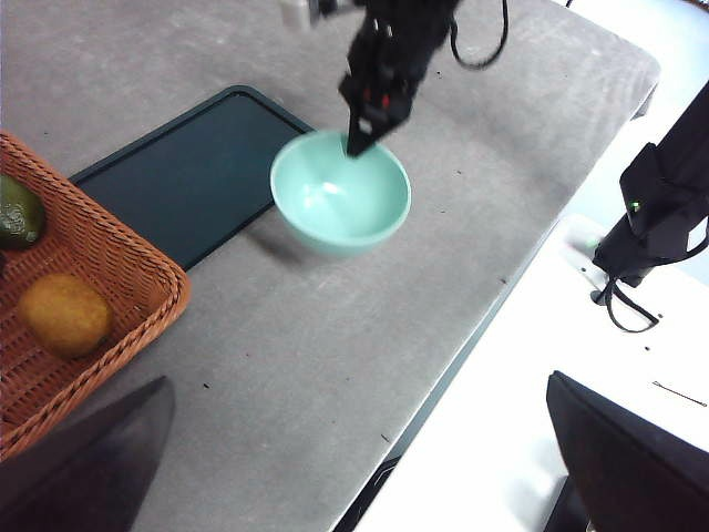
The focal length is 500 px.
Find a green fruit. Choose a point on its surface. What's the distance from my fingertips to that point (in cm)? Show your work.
Where the fingertips would meet: at (366, 387), depth ≈ 12.3 cm
Green fruit: at (19, 212), depth ≈ 42.9 cm
Ahead = object depth - fingertip depth = 42.9 - 12.3 = 30.6 cm
Right of the fingertips ≈ -29.3 cm
Down from the fingertips ≈ -7.6 cm
Straight-line distance = √(ahead² + right² + down²) = √(30.6² + (-29.3)² + (-7.6)²) = 43.0 cm
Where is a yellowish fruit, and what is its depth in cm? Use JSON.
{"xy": [64, 315], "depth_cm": 38.4}
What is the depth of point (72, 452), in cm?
8.7
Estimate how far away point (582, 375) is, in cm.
49.2
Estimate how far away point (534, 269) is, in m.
0.556
